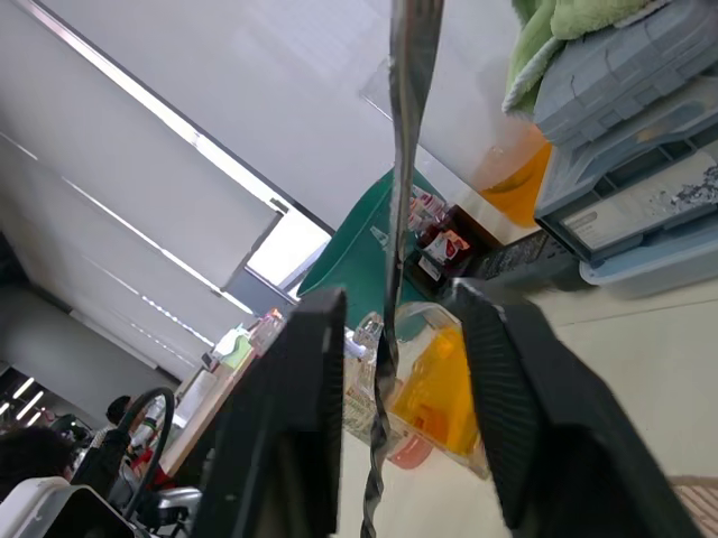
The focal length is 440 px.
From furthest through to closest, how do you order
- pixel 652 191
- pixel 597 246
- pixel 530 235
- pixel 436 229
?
1. pixel 436 229
2. pixel 530 235
3. pixel 597 246
4. pixel 652 191

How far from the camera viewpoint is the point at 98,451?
18.7 centimetres

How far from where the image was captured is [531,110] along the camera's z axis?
391mm

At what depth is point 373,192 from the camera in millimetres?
751

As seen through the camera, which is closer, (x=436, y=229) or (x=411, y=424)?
(x=411, y=424)

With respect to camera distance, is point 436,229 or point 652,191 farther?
point 436,229

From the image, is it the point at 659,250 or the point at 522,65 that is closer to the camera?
the point at 659,250

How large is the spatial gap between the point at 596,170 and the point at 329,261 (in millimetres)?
466

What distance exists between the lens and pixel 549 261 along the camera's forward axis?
0.383m

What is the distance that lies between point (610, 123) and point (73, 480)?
0.371m

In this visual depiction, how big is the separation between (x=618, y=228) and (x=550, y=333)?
288 mm

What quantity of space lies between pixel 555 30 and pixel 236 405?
0.380 metres

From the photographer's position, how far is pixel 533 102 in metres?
0.386

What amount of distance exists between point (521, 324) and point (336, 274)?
49.7cm

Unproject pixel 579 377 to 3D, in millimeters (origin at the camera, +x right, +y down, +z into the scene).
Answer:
(33, 17, 65)

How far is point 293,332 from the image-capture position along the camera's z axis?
74 mm

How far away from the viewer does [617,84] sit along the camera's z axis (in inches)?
11.39

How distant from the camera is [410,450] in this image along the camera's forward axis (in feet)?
1.314

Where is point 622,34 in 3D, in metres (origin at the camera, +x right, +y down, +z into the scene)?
(0.177, -0.154, 0.292)

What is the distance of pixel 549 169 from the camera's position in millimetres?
369

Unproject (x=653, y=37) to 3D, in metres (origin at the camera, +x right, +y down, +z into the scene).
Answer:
(0.179, -0.137, 0.264)

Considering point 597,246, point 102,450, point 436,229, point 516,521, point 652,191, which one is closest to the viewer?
point 516,521

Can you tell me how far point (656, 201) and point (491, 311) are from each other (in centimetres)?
27.1
